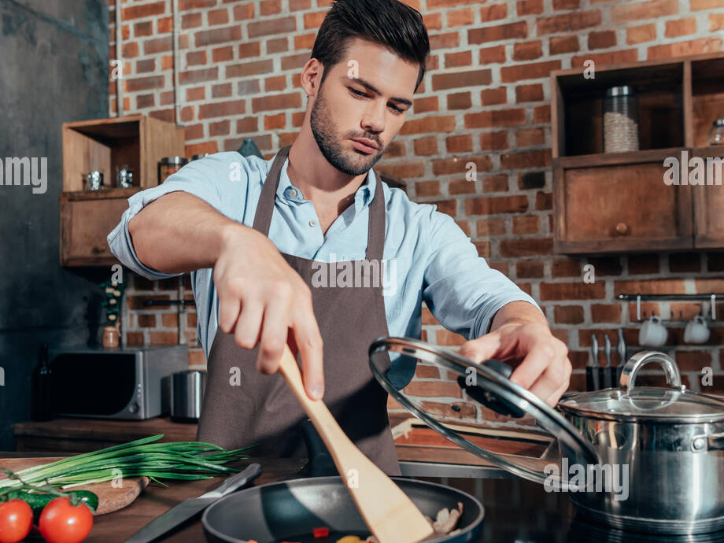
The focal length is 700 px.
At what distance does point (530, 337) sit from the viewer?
1.07m

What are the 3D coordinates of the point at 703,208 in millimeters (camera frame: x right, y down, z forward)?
(1123, -206, 2318)

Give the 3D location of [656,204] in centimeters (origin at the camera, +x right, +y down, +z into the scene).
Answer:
(99, -22, 238)

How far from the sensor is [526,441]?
238 centimetres

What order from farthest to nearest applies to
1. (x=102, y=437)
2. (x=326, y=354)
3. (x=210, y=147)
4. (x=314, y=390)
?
1. (x=210, y=147)
2. (x=102, y=437)
3. (x=326, y=354)
4. (x=314, y=390)

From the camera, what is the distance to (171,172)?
10.1 feet

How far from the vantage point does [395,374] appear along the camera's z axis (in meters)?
1.57

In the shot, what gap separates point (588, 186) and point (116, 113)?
7.53ft

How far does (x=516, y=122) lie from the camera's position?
9.32 ft

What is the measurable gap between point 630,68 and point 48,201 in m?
2.45

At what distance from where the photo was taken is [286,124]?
124 inches

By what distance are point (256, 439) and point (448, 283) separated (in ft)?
1.89

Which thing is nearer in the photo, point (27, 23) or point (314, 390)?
point (314, 390)

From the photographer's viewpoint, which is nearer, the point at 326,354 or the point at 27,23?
the point at 326,354

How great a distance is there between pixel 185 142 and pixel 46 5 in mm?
817

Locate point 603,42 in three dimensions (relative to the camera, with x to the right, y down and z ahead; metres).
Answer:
(0.93, -0.88, 2.76)

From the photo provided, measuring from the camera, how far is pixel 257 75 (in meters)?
3.22

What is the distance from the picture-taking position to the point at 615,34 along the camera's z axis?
2.75 metres

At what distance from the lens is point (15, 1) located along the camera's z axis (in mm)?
2975

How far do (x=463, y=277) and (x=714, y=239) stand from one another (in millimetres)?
1154

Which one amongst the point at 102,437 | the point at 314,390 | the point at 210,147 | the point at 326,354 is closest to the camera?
the point at 314,390

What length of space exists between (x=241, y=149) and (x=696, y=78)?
1736 millimetres

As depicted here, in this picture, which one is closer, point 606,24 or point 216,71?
point 606,24
